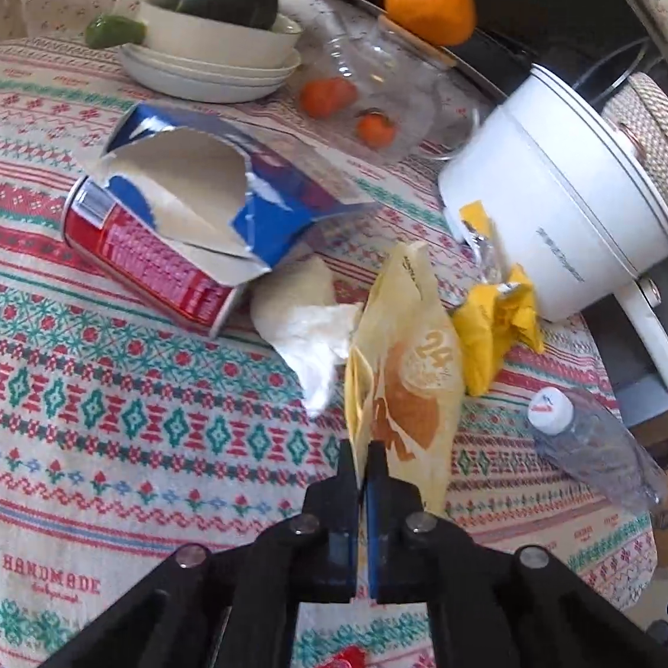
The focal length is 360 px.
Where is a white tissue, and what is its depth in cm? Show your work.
Pixel: (300, 325)
Edges: (277, 354), (359, 302)
Size in the image = √((359 - 277)² + (354 - 302)²) = 97 px
Real size ≈ 4.1 cm
Distance from the camera = focal length × real size / size in the image = 360 × 4.1 / 97 = 15.2 cm
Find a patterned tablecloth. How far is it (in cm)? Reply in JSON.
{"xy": [81, 403], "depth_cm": 10.7}
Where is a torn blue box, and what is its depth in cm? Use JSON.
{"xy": [236, 184], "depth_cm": 9.5}
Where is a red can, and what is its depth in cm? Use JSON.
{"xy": [141, 254], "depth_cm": 10.8}
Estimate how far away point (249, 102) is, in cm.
24.2
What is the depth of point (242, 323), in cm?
16.2
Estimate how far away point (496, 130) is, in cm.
25.0
